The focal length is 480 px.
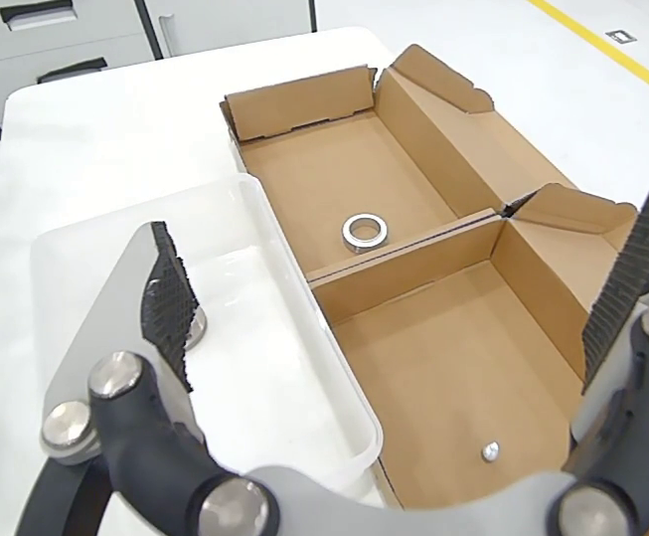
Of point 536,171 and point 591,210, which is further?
point 536,171

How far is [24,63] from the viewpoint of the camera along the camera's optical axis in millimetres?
1081

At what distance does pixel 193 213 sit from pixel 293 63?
41.0 centimetres

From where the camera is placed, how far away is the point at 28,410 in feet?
1.562

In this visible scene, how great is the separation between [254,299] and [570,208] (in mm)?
359

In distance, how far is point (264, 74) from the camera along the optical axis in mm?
778

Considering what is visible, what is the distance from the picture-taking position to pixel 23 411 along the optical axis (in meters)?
0.476

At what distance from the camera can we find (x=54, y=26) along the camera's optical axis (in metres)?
1.038

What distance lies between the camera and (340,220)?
0.573m

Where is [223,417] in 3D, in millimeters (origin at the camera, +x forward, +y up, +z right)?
(455, -125, -86)

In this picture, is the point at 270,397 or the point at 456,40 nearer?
the point at 270,397

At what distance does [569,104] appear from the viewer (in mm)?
1725

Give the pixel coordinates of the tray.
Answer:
(273, 376)

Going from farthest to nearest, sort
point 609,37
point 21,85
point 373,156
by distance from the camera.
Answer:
point 609,37, point 21,85, point 373,156

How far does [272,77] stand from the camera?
774mm

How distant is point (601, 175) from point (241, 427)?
151.7 centimetres

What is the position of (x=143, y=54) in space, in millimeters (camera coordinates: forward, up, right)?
(1121, 483, -416)

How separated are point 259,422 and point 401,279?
176 millimetres
